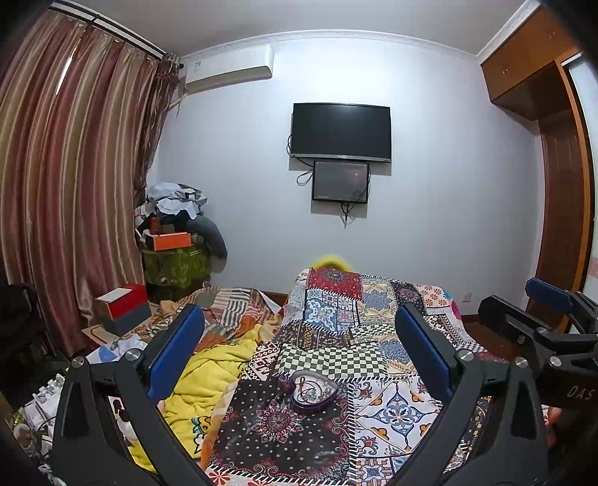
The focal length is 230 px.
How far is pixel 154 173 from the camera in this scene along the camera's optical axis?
72.85 inches

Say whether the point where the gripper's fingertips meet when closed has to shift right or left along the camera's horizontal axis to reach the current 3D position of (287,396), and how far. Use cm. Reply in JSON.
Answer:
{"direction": "left", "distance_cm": 2.5}

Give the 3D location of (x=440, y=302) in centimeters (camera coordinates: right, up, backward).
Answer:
(63.7, -27.8, -87.7)

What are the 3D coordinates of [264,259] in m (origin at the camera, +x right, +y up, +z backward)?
(-0.286, -0.150, -1.832)

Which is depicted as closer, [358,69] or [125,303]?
[125,303]

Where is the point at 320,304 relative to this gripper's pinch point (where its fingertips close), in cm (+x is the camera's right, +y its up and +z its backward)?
(7.6, -19.9, -69.8)

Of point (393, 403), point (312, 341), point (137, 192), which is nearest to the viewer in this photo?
point (393, 403)

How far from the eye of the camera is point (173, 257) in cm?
144.1

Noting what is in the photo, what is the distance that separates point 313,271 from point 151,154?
1859mm

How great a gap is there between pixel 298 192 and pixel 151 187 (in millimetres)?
1225

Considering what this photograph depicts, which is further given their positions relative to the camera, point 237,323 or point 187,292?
point 187,292

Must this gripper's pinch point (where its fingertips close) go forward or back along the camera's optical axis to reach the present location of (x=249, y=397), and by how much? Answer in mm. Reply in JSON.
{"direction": "forward", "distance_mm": 258}

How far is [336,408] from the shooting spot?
1.196 ft

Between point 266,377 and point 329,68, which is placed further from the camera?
point 329,68

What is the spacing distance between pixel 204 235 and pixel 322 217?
903 millimetres

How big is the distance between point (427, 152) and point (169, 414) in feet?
6.592

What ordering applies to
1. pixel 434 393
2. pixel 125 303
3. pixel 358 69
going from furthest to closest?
1. pixel 358 69
2. pixel 125 303
3. pixel 434 393

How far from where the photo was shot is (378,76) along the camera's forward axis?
1426 mm

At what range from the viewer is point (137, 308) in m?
0.926

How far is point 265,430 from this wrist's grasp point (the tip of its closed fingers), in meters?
0.372

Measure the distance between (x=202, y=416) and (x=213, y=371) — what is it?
136 mm

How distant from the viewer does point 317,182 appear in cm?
159.4

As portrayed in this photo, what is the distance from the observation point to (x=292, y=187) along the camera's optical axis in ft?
5.572

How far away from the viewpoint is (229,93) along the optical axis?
165.0 centimetres

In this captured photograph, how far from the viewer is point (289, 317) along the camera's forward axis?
81.5 centimetres

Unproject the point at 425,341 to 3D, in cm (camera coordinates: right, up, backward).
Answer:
(5.3, -4.3, -8.1)

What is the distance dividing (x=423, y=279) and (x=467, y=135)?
1265 millimetres
